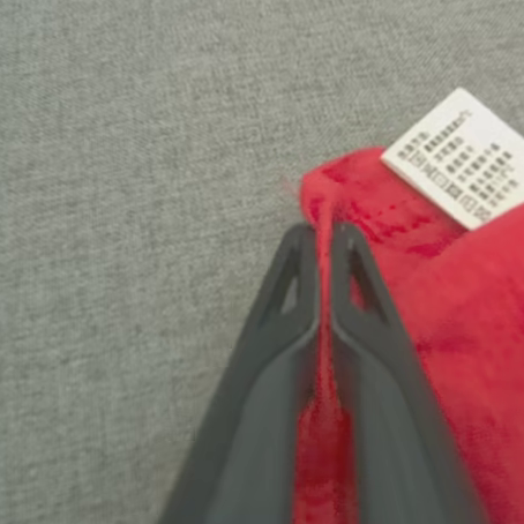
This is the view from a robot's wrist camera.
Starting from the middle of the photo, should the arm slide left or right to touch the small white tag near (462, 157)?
right

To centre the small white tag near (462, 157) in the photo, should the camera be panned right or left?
right

